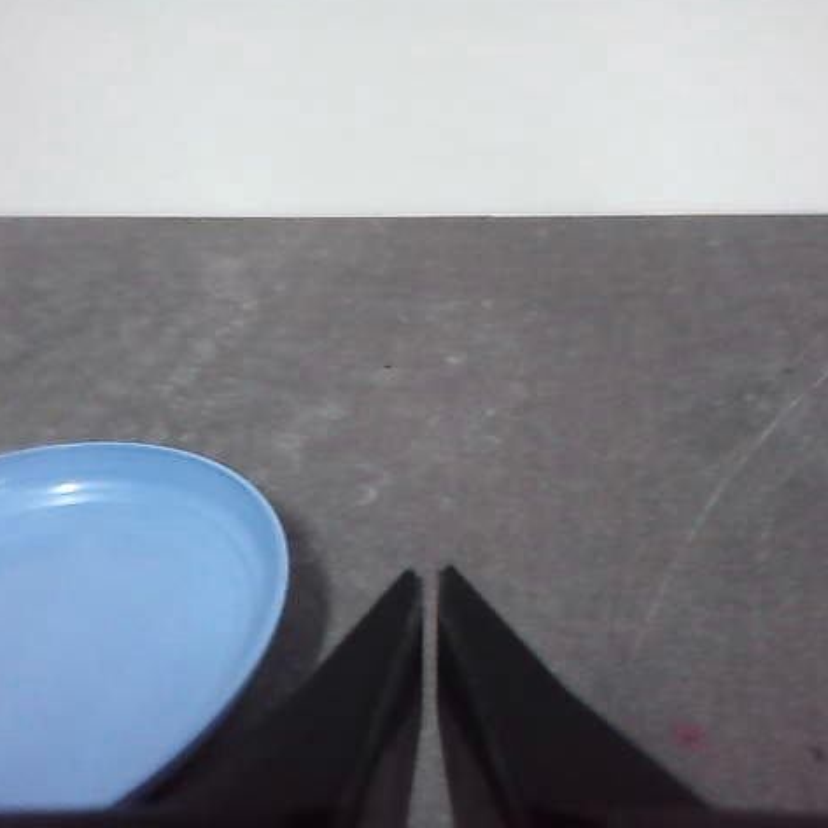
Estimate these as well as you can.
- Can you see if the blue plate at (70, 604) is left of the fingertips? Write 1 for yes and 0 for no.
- 1
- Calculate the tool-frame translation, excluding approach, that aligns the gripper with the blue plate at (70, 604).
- The gripper should go 13.3 centimeters to the left and 10.5 centimeters down.
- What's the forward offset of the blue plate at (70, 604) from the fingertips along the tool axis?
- About 14.6 centimeters along the axis.
